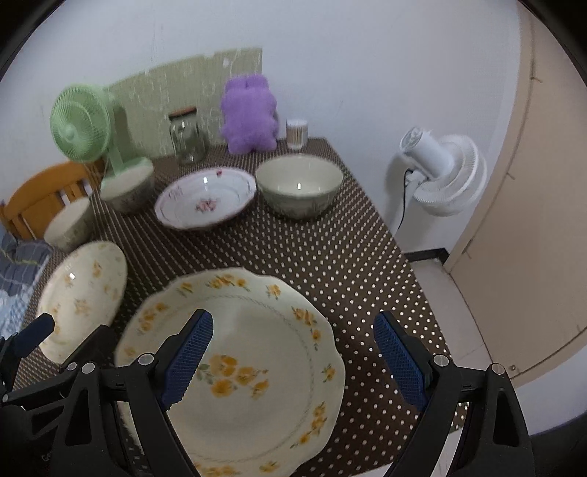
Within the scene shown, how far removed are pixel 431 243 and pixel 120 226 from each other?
53.33 inches

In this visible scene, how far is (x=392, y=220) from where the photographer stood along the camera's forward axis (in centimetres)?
91.1

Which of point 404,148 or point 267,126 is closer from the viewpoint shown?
point 267,126

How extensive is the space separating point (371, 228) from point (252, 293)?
208 millimetres

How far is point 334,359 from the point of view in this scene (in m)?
0.173

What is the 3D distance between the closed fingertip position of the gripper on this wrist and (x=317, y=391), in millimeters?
90

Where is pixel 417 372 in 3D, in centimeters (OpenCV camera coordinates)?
(4.5, 4.4, 6.3)

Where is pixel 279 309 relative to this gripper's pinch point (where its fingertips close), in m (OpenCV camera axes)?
(-0.013, 0.020, 0.088)

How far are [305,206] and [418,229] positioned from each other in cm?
95.5

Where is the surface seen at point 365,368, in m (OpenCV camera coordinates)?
(0.072, 0.114, 0.190)

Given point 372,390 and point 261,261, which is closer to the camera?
point 372,390

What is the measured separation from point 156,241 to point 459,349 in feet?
4.116

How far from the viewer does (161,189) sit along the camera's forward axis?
0.417m

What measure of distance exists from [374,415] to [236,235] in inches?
11.01

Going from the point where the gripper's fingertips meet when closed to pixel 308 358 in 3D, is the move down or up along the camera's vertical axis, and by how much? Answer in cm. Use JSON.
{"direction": "down", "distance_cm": 6.0}

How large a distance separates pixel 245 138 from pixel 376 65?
0.440m

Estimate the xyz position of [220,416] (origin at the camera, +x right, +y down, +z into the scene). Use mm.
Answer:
(-62, 144, 152)

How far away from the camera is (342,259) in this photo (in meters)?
0.285

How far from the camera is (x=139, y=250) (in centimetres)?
29.5

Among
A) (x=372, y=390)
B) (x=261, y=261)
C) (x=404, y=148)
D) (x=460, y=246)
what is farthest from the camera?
(x=460, y=246)

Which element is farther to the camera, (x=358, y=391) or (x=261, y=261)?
(x=261, y=261)

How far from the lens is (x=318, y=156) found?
0.505m

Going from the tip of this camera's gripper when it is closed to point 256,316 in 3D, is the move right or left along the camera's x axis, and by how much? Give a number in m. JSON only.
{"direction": "left", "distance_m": 0.035}

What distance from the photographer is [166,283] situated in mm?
257

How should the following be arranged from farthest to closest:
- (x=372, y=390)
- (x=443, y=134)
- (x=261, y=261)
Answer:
(x=443, y=134), (x=261, y=261), (x=372, y=390)

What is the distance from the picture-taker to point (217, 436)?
0.451ft

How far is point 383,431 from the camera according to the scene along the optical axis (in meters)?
0.144
